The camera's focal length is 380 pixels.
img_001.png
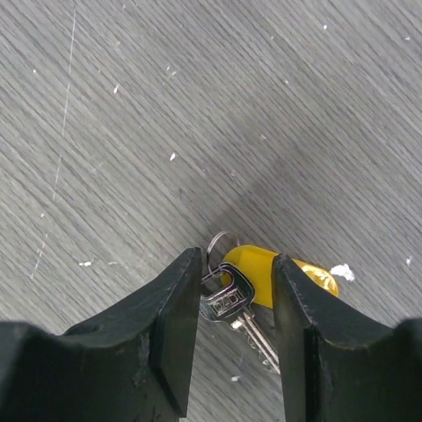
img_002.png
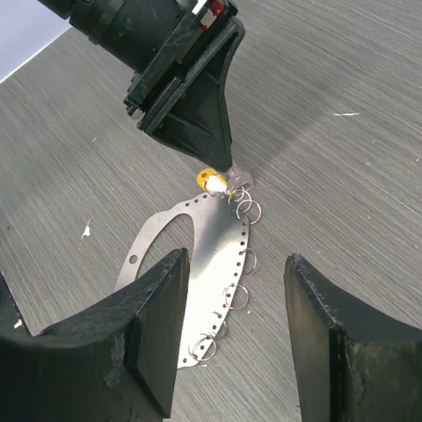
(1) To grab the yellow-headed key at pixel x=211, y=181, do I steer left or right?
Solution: left
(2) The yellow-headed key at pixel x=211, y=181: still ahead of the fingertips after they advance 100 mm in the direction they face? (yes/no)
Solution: yes
